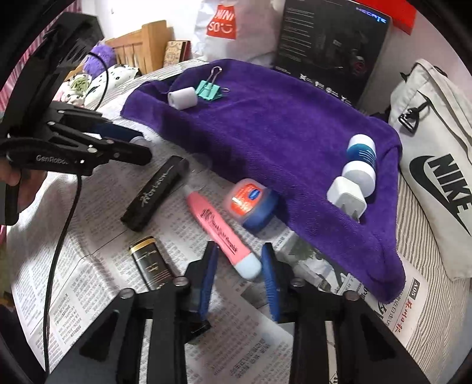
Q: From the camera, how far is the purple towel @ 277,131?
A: 7.9 inches
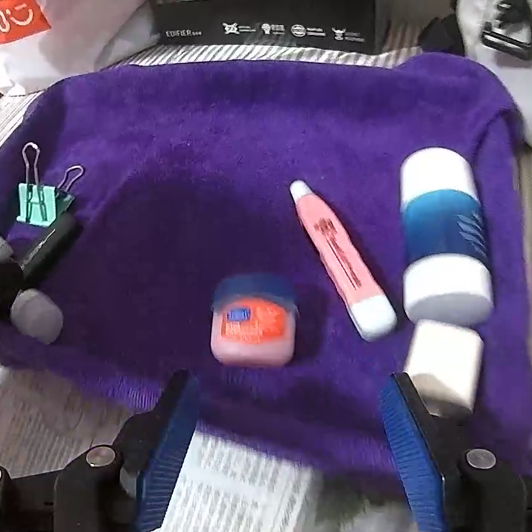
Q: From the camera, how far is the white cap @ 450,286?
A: 5.4 inches
